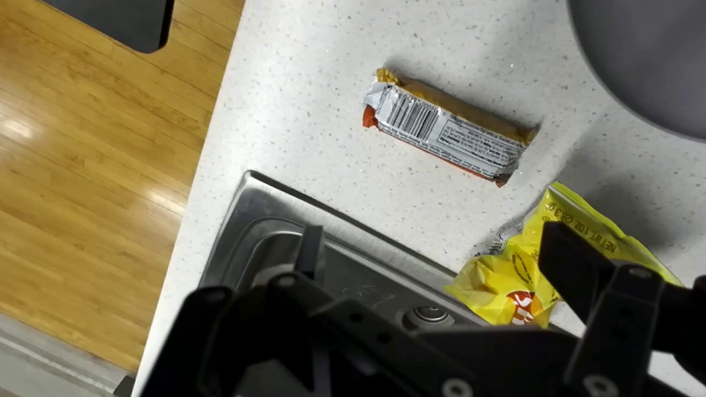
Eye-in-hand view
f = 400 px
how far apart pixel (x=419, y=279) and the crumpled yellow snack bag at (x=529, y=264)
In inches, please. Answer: 4.4 inches
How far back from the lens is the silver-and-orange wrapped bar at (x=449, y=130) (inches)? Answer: 11.0 inches
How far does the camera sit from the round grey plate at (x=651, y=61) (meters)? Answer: 0.249 meters
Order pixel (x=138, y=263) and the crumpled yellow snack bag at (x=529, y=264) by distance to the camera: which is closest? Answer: The crumpled yellow snack bag at (x=529, y=264)
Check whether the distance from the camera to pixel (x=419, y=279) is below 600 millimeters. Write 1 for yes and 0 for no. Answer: 1
